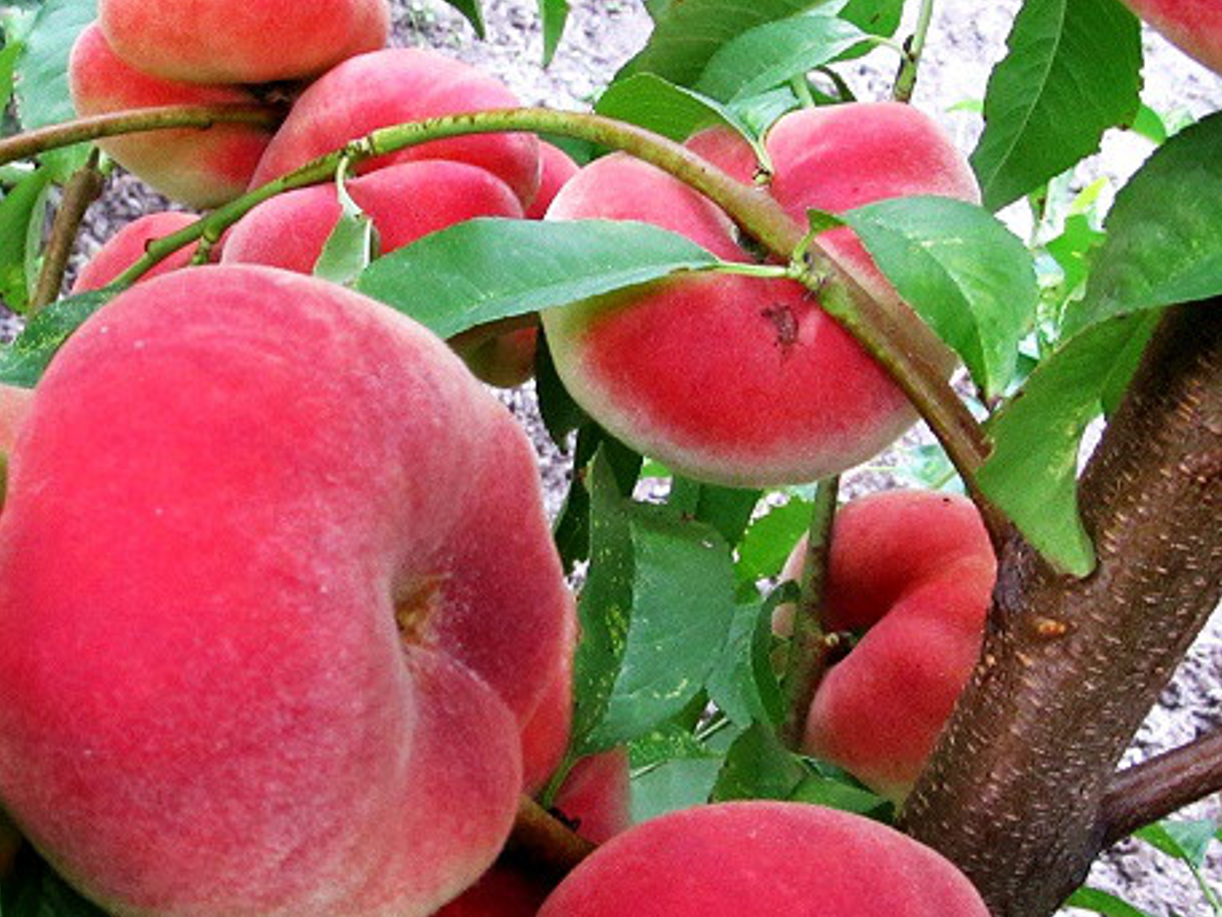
* **the brown branch seen at 1142,577 depth estimate:** 0.415 m.
* **straight-line distance the spot at 1054,470 to the peach seen at 749,331:** 0.073 m.
* **the green leaf seen at 521,266 distance to camera:** 0.423 m.
